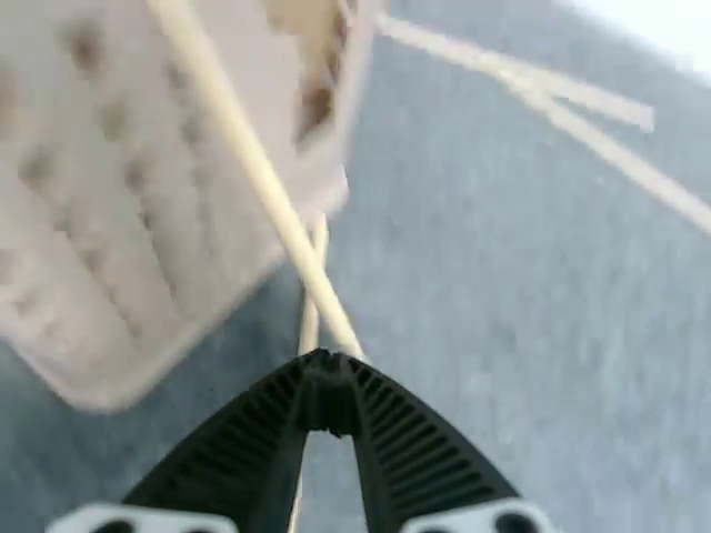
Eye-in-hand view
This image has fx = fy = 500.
Is the distance from the camera to the point at (673,123) smaller than the distance from the camera to the point at (538,248)? No
Range to the point at (534,383) in centimetres? Roughly 21.2 centimeters
Give me the depth of the point at (432,268). Use centimetres. Roughly 22.5 centimeters
Less than 60 centimeters from the camera: is that where the point at (518,78) is? Yes
Camera-to-point at (421,413) range in centimetres? Roughly 10.2 centimeters
Checking: how far is the point at (607,24) from my camera right now in centimetres? Roughly 32.3 centimeters
